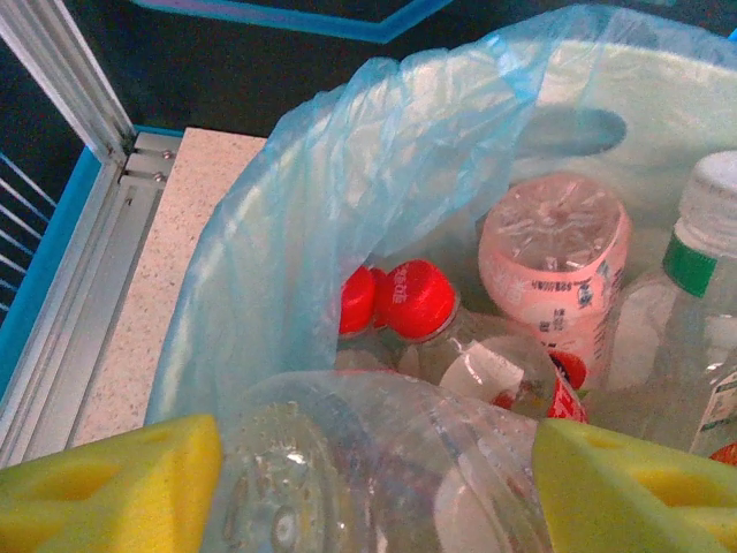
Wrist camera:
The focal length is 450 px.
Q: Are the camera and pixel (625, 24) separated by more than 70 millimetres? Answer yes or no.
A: Yes
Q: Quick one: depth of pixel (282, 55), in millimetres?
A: 392 millimetres
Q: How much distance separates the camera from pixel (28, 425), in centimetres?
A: 37.2 centimetres
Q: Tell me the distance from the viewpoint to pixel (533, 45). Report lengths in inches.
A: 5.8 inches
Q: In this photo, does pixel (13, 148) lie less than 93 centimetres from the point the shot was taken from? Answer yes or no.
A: Yes
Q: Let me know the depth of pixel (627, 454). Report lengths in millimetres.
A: 72 millimetres
